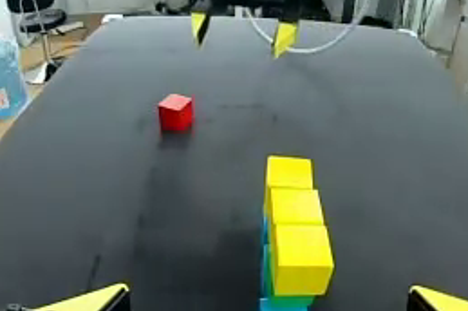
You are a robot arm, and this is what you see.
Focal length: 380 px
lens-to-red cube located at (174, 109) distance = 42.1 centimetres.
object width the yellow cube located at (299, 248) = 3.3 centimetres.
